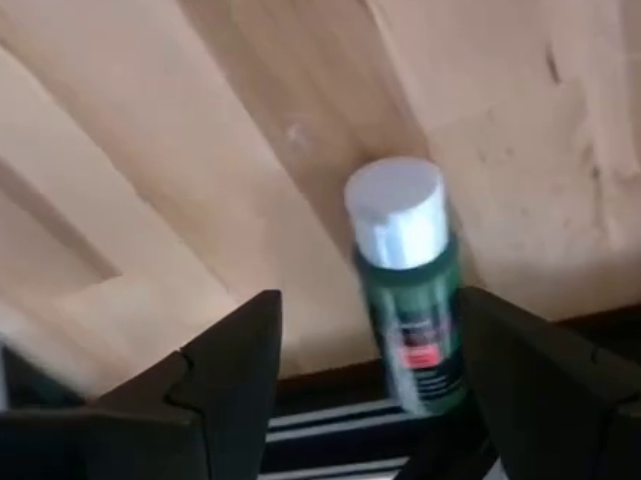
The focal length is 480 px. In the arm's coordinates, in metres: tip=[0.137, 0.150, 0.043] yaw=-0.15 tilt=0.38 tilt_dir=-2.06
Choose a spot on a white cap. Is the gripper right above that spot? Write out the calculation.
White cap: at (393, 194)
Spot straight below the gripper: (387, 217)
Gap right in the image: about 0.002 m
Gap up in the image: about 0.002 m
Image right, in the arm's axes = (cos(yaw), sin(yaw)) = (cos(-0.15), sin(-0.15)) = (0.989, -0.149)
Image up, in the arm's axes = (-sin(yaw), cos(yaw)) = (0.149, 0.989)
Move = gap right * image right + gap up * image up = 0.002 * (0.989, -0.149) + 0.002 * (0.149, 0.989) = (0.002, 0.002) m
Goal = tip + move = (0.137, 0.150) + (0.002, 0.002) = (0.139, 0.152) m
Distance to move = sqrt(0.002^2 + 0.002^2) = 0.003 m
Lined up (within 0.02 m)? 0.003 < 0.02, so yes
